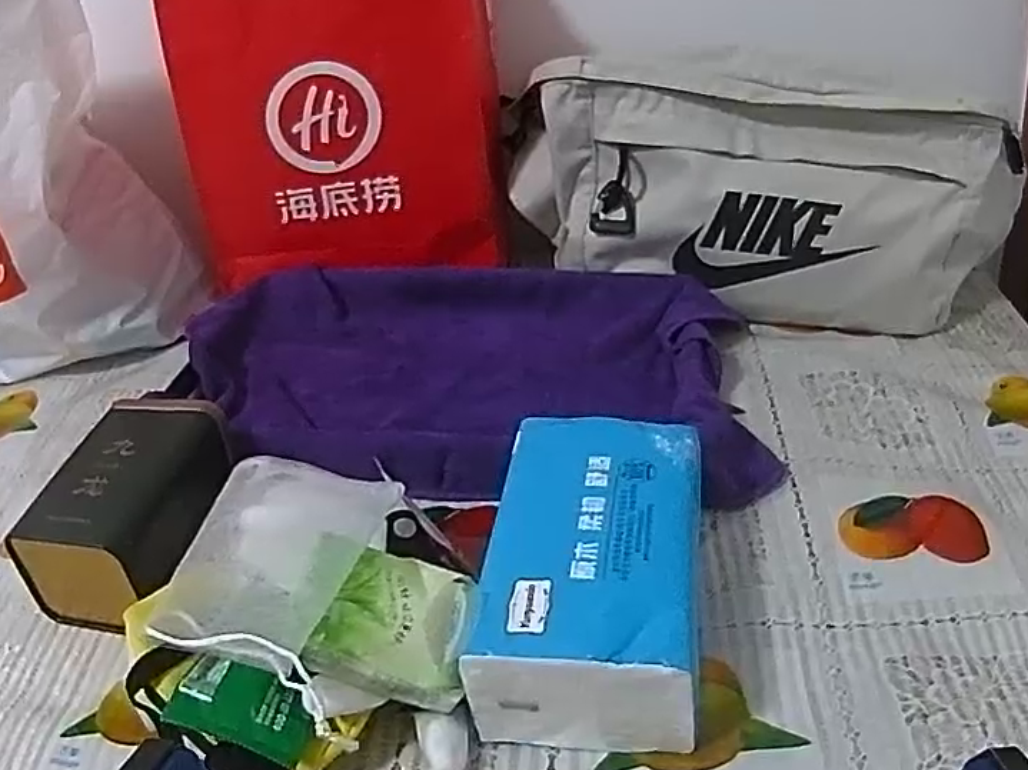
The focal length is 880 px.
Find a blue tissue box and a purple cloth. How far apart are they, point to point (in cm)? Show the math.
Blue tissue box: pixel (582, 637), depth ≈ 32.7 cm
Purple cloth: pixel (408, 373), depth ≈ 57.6 cm
Offset in the image plane ≈ 17.8 cm
Depth offset = 57.6 - 32.7 = 24.9 cm
Straight-line distance = sqrt(offset in the image plane^2 + depth offset^2) = sqrt(17.8^2 + 24.9^2) = 30.6 cm
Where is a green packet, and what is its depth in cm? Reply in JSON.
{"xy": [233, 702], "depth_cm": 31.2}
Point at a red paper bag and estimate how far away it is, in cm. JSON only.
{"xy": [336, 83], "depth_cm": 55.5}
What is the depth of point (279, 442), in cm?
47.6
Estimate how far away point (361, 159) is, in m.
0.592
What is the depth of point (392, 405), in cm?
54.9
